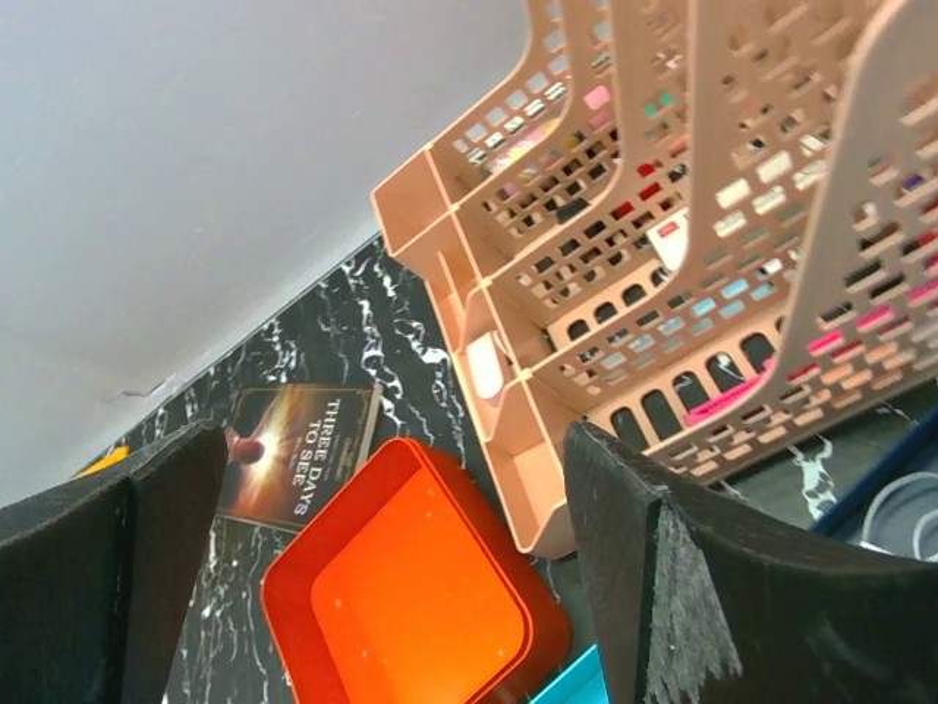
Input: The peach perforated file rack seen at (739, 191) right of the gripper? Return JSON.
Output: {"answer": true}
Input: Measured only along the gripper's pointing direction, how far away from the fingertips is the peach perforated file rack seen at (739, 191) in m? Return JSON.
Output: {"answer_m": 0.185}
